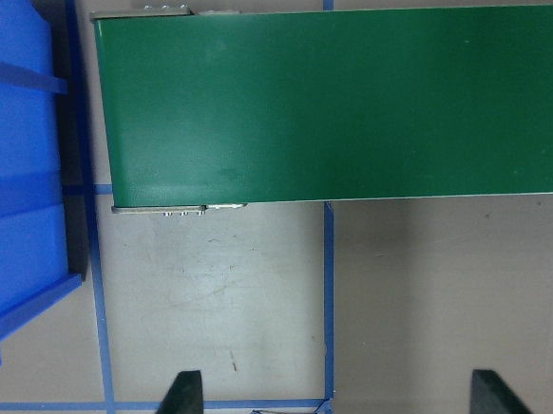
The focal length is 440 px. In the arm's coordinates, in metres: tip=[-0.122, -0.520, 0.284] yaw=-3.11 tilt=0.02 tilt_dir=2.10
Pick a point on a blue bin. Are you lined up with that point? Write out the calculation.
Blue bin: pixel (34, 276)
Going straight down, the gripper lands at: (317, 238)
Offset right in the image ~ -0.252 m
Offset up in the image ~ -0.015 m
Image right, in the arm's axes = (cos(yaw), sin(yaw)) = (cos(-3.11), sin(-3.11)) = (-1.000, -0.032)
Image up, in the arm's axes = (-sin(yaw), cos(yaw)) = (0.032, -1.000)
Move = offset right * image right + offset up * image up = -0.252 * (-1.000, -0.032) + (-0.015) * (0.032, -1.000) = (0.252, 0.023) m
Target = tip + move = (-0.122, -0.520) + (0.252, 0.023) = (0.130, -0.497) m
Distance to move = sqrt(0.252**2 + 0.023**2) = 0.253 m
Lined up (within 0.02 m)? 0.253 >= 0.02, so no
